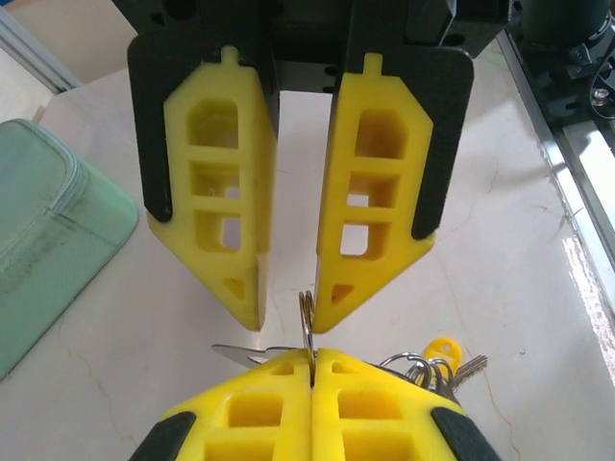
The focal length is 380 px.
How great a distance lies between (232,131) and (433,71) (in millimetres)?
46

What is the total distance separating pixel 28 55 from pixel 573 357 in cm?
89.9

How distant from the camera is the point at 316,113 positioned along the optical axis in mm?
407

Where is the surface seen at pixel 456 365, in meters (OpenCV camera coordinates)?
(0.095, 0.086, 0.239)

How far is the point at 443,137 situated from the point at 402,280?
0.21 m

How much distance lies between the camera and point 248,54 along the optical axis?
0.247 feet

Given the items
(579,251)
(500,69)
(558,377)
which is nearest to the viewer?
(558,377)

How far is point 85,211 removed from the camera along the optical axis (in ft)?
1.21

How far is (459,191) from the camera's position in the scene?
30.1cm

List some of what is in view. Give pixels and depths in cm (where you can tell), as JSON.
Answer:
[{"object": "yellow tag", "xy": [441, 348], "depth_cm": 24.8}, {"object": "keyring", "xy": [306, 317]}]

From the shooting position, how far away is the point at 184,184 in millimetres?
82

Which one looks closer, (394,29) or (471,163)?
(394,29)

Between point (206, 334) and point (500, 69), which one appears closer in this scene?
point (206, 334)

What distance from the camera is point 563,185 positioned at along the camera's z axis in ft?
0.90

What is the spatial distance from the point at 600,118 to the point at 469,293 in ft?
0.57

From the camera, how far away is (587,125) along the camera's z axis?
291mm

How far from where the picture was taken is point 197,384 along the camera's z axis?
300mm

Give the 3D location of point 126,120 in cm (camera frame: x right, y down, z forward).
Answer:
(-26.5, -16.0, 54.8)
